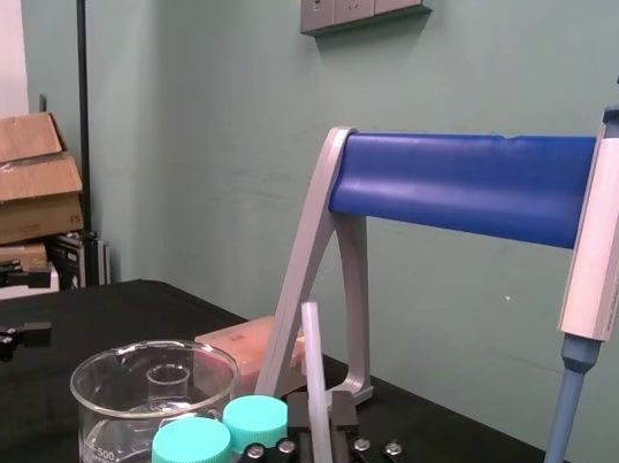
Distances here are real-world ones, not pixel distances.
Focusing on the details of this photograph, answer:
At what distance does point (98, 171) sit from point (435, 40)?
4.835 ft

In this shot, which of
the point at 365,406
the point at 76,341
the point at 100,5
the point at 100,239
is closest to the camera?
the point at 365,406

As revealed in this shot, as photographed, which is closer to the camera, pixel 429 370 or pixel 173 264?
pixel 429 370

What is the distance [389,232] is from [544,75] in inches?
13.39

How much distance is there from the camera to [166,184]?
1.402m

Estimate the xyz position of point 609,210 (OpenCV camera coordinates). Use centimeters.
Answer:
(14.9, -1.0, 23.0)

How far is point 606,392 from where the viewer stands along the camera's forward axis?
613mm

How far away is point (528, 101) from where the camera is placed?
0.661m

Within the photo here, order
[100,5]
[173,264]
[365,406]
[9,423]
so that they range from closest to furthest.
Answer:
[9,423], [365,406], [173,264], [100,5]

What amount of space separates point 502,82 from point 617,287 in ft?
1.758

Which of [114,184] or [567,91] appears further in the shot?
[114,184]

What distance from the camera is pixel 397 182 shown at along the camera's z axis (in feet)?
1.137

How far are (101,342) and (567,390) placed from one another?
1.720 feet

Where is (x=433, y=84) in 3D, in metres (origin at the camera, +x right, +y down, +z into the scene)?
(0.203, -0.243, 0.761)

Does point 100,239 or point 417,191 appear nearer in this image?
point 417,191

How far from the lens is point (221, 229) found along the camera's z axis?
3.984 feet

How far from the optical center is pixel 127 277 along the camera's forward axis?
1.673 m

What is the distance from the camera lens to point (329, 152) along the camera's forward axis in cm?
39.1

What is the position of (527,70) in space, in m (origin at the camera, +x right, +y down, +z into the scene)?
(0.310, -0.229, 0.660)

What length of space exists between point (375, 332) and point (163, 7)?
44.04 inches

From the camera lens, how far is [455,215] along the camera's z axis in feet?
1.031

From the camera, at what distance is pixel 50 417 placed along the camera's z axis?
40.3 centimetres

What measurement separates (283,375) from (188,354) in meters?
0.108
